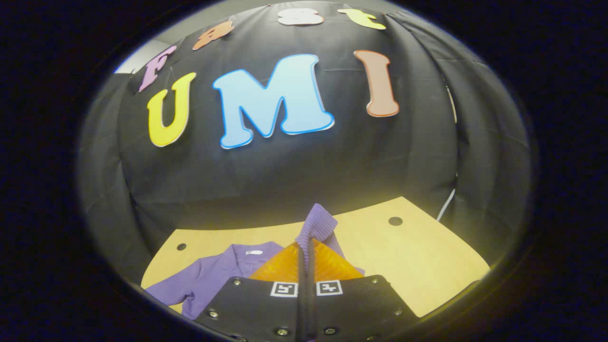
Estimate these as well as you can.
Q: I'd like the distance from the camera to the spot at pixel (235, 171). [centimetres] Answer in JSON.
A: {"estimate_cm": 45.6}
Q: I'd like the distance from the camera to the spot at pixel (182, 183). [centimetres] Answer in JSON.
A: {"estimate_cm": 44.8}
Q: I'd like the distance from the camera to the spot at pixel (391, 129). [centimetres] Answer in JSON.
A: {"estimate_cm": 45.1}
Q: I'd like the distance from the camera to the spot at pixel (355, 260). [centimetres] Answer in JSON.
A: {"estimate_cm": 33.0}
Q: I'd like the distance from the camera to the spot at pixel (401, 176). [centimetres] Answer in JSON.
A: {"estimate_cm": 53.4}
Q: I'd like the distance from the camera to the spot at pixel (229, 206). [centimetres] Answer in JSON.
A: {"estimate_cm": 49.7}
